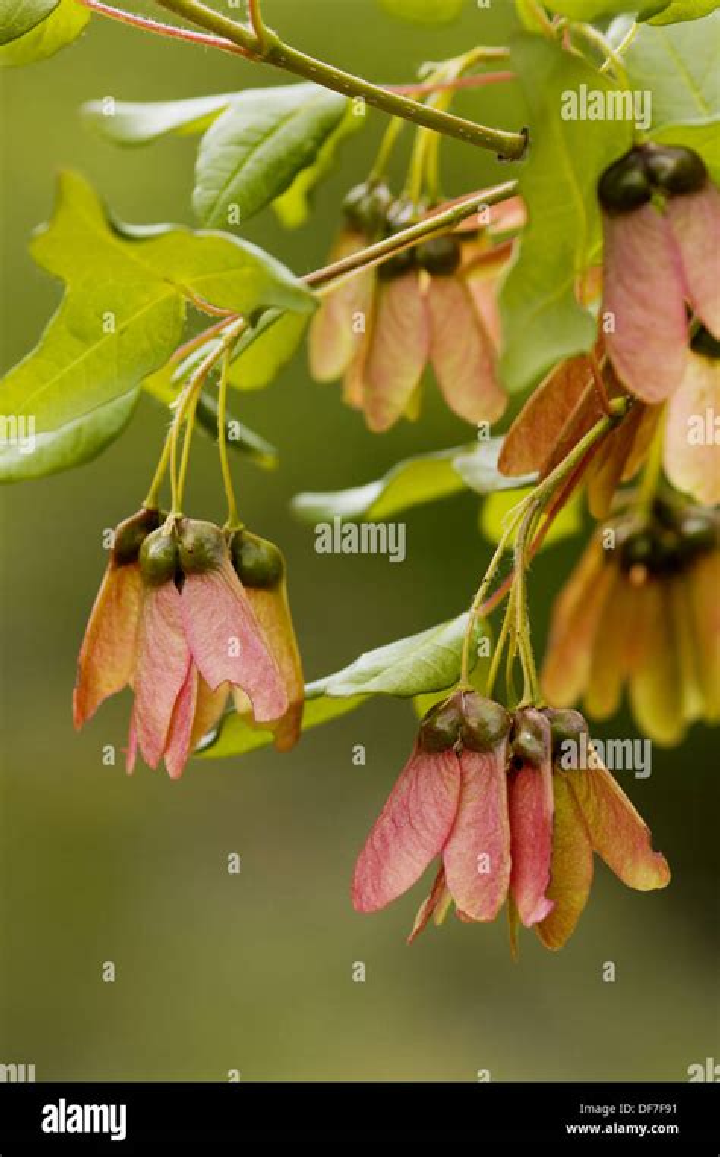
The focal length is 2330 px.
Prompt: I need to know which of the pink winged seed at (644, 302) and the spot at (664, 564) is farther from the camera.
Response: The spot at (664, 564).

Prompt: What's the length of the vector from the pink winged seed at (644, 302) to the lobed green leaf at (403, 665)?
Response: 47 millimeters.

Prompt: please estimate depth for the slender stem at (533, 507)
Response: 240 millimeters.

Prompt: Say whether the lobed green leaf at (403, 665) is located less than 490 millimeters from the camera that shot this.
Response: Yes.

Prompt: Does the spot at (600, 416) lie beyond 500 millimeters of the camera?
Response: No.

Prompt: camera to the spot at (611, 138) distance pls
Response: 220 millimeters.

